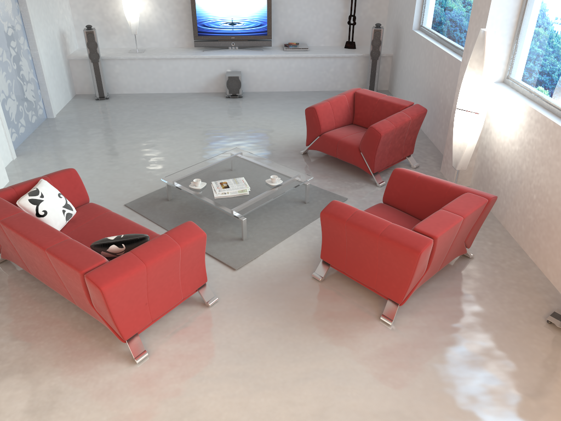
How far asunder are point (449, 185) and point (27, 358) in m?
3.47

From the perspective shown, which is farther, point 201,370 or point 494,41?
point 494,41

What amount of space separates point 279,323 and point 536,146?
2719 millimetres

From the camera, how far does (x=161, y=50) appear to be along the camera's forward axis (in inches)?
335

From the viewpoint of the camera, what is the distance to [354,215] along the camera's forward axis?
12.2 feet

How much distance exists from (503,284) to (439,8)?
4.27 m

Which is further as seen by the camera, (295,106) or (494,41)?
(295,106)

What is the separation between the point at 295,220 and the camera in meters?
4.91

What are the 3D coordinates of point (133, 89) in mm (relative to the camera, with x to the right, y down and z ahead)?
(-2555, -2106, 8470)

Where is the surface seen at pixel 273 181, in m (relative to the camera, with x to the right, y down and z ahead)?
(-0.08, -0.30, 4.95)

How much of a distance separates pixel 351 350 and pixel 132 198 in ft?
9.97

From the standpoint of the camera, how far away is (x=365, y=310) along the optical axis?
3.79 metres

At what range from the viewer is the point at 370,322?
145 inches

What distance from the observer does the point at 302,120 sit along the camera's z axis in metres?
7.40

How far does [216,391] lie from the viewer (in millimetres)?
3131

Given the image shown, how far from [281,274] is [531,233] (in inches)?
89.7

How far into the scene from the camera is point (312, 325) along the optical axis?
3643 mm

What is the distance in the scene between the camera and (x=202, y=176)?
5117 millimetres

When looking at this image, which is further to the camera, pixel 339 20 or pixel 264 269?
pixel 339 20

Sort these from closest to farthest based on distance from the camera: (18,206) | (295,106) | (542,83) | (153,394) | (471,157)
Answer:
(153,394)
(18,206)
(542,83)
(471,157)
(295,106)

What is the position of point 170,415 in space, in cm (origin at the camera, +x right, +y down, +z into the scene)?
(-67, 126, 298)

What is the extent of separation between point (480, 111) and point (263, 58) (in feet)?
15.2

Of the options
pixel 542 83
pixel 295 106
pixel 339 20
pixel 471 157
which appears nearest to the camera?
pixel 542 83
